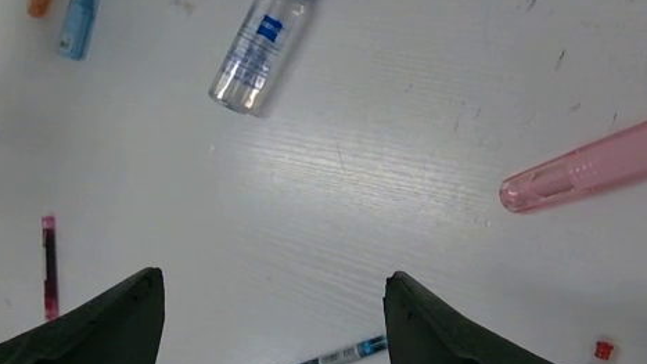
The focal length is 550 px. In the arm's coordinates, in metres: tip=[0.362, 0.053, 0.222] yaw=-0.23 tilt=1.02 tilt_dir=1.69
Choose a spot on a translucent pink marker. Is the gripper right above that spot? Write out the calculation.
Translucent pink marker: pixel (639, 152)
Where the gripper would land: (451, 261)
Gap right in the picture ≈ 0.098 m
Gap up in the picture ≈ 0.056 m
Picture right, in the arm's axes = (cos(yaw), sin(yaw)) = (cos(-0.23), sin(-0.23)) = (0.974, -0.228)
Picture up, in the arm's axes = (-sin(yaw), cos(yaw)) = (0.228, 0.974)
Move = gap right × picture right + gap up × picture up = 0.098 × (0.974, -0.228) + 0.056 × (0.228, 0.974) = (0.108, 0.032) m
New position = tip + move = (0.362, 0.053) + (0.108, 0.032) = (0.470, 0.085) m
Length of the move = √(0.108² + 0.032²) = 0.113 m
Lined up (within 0.02 m)? 0.113 ≥ 0.02, so no
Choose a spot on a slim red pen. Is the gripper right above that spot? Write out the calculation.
Slim red pen: pixel (49, 223)
Where the gripper would land: (451, 261)
Gap right in the picture ≈ -0.367 m
Gap up in the picture ≈ 0.029 m
Picture right, in the arm's axes = (cos(yaw), sin(yaw)) = (cos(-0.23), sin(-0.23)) = (0.974, -0.228)
Picture up, in the arm's axes = (-sin(yaw), cos(yaw)) = (0.228, 0.974)
Move = gap right × picture right + gap up × picture up = -0.367 × (0.974, -0.228) + 0.029 × (0.228, 0.974) = (-0.351, 0.112) m
New position = tip + move = (0.362, 0.053) + (-0.351, 0.112) = (0.011, 0.165) m
Length of the move = √((-0.351)² + 0.112²) = 0.368 m
Lined up (within 0.02 m)? 0.368 ≥ 0.02, so no
